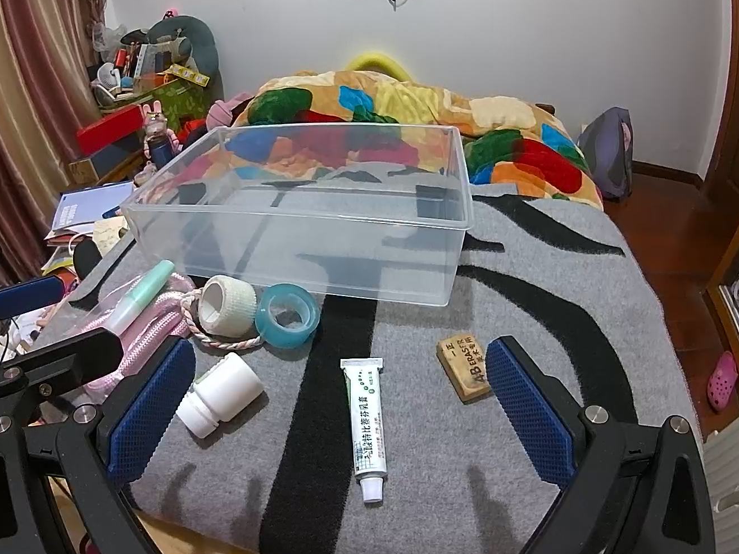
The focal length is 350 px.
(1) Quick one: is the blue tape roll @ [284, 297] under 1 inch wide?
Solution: no
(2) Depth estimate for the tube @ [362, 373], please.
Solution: about 18.6 centimeters
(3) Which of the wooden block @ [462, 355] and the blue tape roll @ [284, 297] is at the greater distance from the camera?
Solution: the blue tape roll
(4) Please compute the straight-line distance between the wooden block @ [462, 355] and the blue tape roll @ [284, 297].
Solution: about 11.7 centimeters
